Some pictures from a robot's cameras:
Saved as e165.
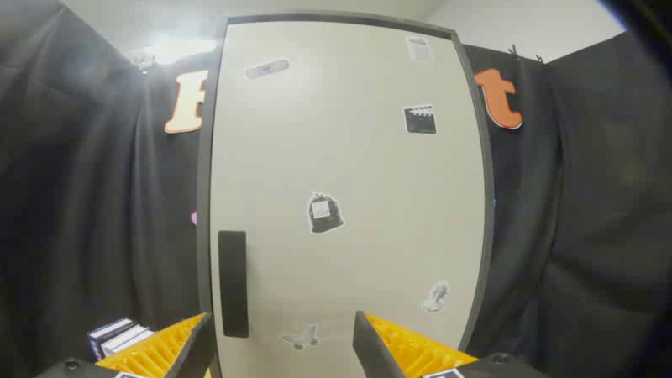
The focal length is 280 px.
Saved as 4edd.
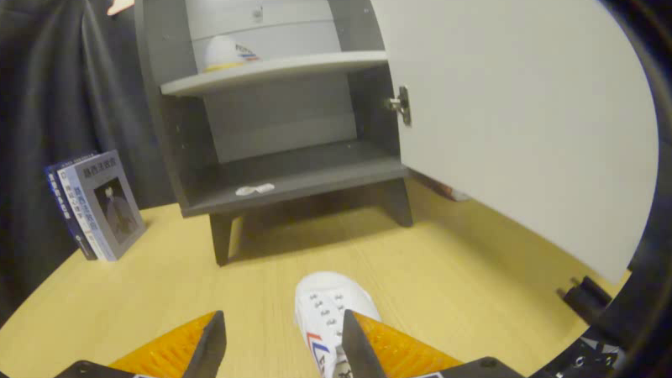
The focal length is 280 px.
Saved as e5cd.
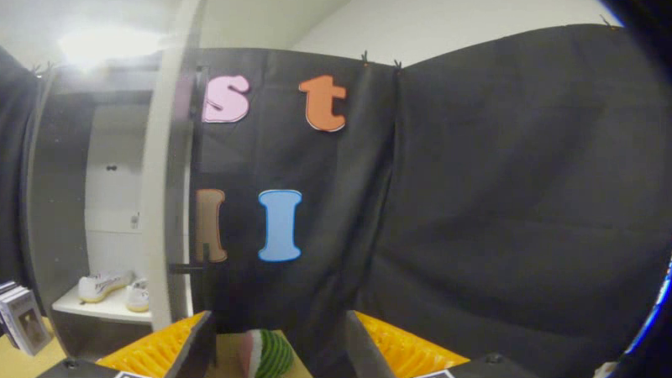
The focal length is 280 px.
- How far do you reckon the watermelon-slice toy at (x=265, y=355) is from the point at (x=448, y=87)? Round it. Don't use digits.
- forty-six inches
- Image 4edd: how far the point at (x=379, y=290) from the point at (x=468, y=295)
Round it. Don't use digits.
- five inches
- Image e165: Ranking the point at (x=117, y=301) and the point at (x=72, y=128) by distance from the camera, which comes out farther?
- the point at (x=117, y=301)
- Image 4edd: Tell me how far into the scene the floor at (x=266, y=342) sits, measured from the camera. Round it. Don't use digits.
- ten inches
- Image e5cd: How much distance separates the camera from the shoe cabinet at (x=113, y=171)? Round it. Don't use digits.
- twenty-four inches
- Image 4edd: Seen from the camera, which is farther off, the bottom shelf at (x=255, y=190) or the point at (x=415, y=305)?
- the bottom shelf at (x=255, y=190)
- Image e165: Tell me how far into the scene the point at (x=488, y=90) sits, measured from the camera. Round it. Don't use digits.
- twenty-five inches
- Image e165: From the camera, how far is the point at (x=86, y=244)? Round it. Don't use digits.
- twenty-four inches
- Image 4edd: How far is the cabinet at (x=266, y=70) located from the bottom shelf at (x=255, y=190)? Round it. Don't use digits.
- eight inches
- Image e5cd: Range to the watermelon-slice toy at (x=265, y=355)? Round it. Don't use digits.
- twenty-five inches
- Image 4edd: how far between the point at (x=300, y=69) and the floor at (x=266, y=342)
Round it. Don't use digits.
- seventeen inches
